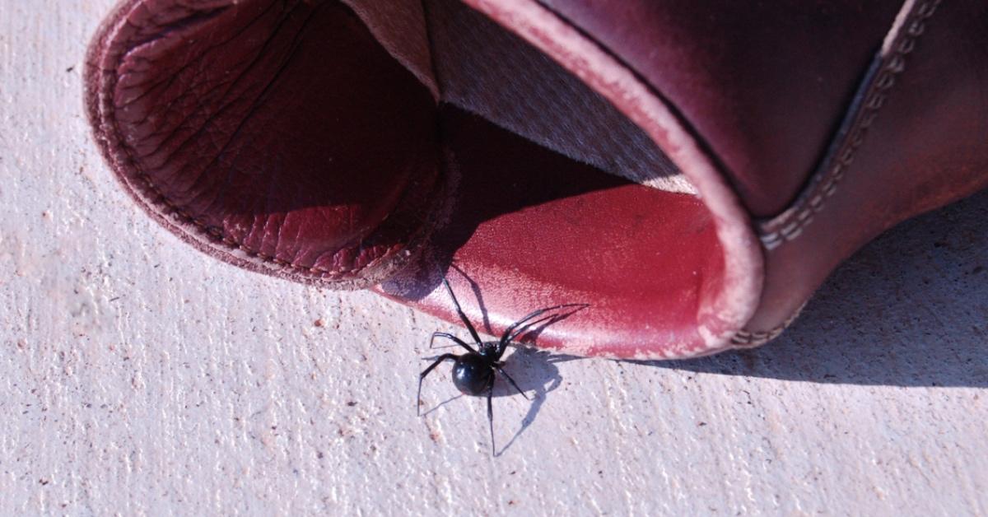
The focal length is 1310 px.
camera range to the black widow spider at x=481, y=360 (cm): 25
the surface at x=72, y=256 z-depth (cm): 28
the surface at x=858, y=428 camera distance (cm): 23
